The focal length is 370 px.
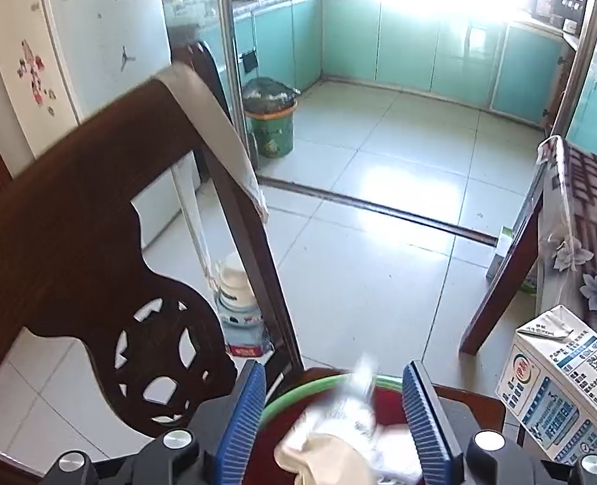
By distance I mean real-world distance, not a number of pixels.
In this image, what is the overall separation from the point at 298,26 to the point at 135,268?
230.3cm

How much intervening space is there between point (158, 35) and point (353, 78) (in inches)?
69.36

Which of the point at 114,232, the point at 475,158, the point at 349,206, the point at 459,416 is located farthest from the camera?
the point at 475,158

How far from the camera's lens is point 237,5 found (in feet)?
5.337

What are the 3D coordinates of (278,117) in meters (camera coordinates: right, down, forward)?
(-0.106, -0.616, 1.739)

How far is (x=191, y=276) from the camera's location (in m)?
1.366

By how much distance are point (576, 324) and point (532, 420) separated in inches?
2.05

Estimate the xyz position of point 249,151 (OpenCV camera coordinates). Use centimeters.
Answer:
(-23.7, -43.7, 172.2)

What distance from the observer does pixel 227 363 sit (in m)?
0.448

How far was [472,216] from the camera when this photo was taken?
1491mm

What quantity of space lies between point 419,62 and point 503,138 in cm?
79.6

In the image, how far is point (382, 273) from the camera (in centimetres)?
130.4

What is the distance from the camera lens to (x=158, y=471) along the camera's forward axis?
0.062 meters

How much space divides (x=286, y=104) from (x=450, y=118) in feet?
3.731

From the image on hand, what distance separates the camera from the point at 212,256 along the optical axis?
4.708 ft

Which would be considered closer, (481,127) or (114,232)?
(114,232)

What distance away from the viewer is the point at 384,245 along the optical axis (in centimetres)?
140.1

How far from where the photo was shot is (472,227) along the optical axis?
4.724 ft

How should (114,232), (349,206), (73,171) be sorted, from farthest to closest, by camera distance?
1. (349,206)
2. (114,232)
3. (73,171)

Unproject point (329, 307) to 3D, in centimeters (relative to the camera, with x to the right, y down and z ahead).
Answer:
(10.5, 21.9, 121.9)

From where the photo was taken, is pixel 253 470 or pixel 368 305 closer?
pixel 253 470

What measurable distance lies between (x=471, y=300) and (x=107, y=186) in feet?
3.981

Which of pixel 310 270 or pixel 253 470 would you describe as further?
pixel 310 270
